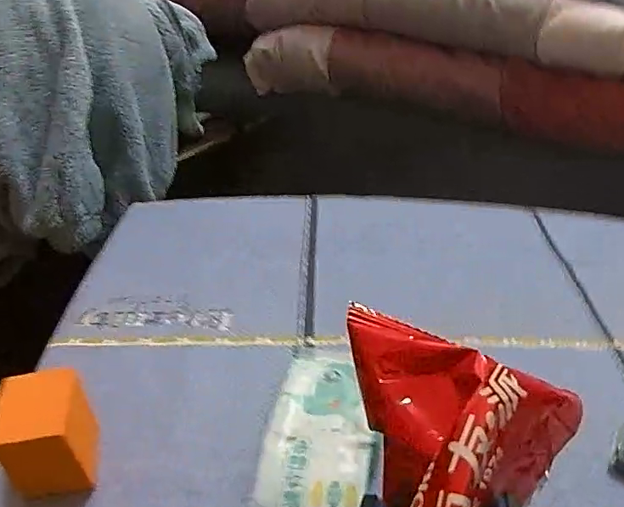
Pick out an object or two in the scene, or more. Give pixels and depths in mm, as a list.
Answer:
- orange block [45, 432]: 164 mm
- tissue pack [312, 465]: 175 mm
- red snack wrapper [458, 491]: 94 mm

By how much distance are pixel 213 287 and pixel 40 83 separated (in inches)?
11.80

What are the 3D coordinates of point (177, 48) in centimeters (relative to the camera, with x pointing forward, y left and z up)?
(58.4, 17.1, 24.9)

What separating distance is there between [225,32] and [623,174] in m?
0.577

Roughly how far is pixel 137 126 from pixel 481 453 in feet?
1.686

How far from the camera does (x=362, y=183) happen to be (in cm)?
65.6

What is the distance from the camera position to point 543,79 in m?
0.490

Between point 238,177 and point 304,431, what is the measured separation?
0.601 m

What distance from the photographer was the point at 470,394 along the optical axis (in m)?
0.111

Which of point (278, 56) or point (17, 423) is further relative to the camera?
point (278, 56)

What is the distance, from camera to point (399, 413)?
0.111 m

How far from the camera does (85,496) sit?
17.9 cm

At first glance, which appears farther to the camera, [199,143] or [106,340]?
[199,143]

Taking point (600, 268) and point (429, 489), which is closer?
point (429, 489)

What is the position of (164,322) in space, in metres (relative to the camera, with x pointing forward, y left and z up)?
(0.268, 0.079, -0.033)

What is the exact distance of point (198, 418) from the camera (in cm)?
21.3

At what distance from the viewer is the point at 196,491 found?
0.596ft

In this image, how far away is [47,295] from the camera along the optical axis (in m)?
0.513
